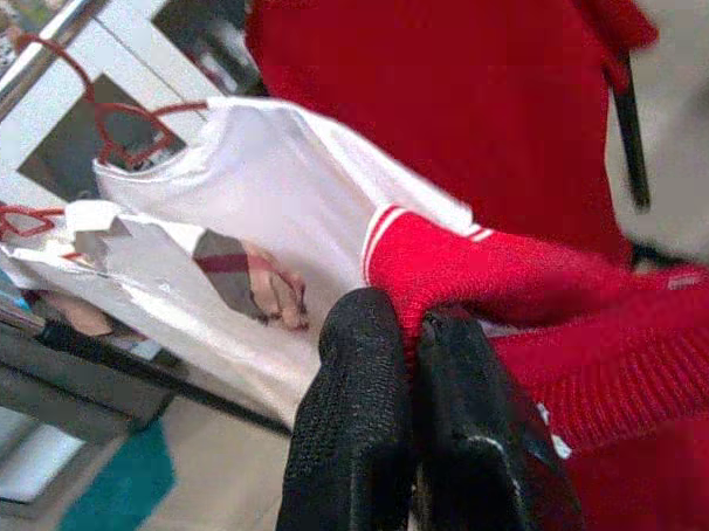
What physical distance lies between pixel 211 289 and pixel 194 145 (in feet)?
0.499

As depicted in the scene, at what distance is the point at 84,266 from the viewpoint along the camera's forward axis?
534 millimetres

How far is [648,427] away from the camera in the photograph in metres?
0.081

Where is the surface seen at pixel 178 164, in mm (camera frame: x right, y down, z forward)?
(-172, -98, 466)

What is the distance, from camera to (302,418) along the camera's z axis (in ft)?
0.216

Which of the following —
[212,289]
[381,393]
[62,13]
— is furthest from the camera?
[212,289]

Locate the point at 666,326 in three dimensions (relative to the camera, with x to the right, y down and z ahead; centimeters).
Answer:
(5.7, 1.1, 8.5)

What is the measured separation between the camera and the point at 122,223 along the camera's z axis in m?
0.455

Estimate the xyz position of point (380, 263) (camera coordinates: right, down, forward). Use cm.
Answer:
(0.6, 0.0, 10.3)

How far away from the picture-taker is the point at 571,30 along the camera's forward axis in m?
0.516

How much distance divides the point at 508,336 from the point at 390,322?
0.118 ft

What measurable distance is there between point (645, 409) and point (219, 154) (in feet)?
1.410

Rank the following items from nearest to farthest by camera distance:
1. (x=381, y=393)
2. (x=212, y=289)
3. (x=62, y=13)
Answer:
(x=381, y=393) → (x=62, y=13) → (x=212, y=289)

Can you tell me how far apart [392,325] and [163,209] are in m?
0.446

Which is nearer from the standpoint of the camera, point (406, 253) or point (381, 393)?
point (381, 393)

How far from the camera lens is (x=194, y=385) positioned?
737mm

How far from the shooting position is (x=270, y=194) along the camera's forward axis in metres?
0.487

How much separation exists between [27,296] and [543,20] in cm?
62.7

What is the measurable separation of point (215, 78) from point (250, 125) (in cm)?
58.5

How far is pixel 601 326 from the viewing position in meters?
0.092

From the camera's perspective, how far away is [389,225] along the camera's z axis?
0.115 m

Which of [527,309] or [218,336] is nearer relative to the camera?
[527,309]

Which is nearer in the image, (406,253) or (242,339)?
(406,253)
